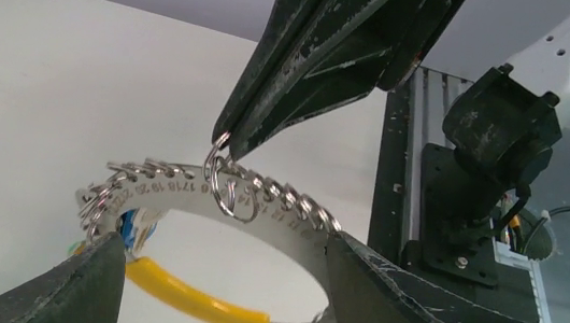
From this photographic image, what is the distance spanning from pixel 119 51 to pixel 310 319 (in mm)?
448

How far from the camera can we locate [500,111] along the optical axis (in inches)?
16.48

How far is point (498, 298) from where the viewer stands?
43.2cm

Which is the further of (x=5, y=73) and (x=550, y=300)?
(x=5, y=73)

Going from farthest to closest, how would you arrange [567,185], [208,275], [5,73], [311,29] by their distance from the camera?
[567,185] > [5,73] > [208,275] > [311,29]

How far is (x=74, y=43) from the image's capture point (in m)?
0.615

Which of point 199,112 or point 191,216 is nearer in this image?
point 191,216

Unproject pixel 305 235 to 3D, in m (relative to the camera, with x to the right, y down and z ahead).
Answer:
(0.007, 0.025, 0.159)

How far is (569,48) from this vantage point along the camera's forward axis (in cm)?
40.6

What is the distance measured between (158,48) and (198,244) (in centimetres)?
35.0

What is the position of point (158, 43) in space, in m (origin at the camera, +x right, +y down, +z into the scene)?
(-0.182, -0.168, 0.658)

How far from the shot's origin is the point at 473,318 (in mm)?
82

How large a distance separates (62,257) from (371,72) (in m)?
0.297

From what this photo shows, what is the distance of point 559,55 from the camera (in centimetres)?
41.5

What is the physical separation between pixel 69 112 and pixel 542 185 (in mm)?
562

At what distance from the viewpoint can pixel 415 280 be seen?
0.341ft

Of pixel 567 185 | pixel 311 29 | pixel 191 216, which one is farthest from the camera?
pixel 567 185

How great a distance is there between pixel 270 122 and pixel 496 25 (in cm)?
63.1

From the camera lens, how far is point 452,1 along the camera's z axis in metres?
0.189

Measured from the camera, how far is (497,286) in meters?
0.442

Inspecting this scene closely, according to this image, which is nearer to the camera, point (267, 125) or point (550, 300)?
point (267, 125)

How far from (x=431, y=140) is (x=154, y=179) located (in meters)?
0.498

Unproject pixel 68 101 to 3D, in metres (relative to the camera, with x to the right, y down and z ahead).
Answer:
(-0.252, -0.070, 0.518)
